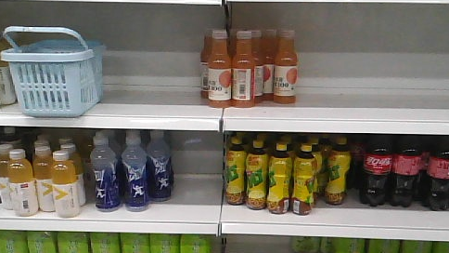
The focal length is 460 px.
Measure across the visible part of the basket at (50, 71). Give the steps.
Actual size ≈ 24.0 cm
Edge pixels: (10, 71), (101, 73)
Apparent size = √((101 - 10)² + (73 - 71)²) = 91 px
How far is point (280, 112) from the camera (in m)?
1.066
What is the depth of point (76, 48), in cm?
126.5
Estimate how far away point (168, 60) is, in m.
1.448
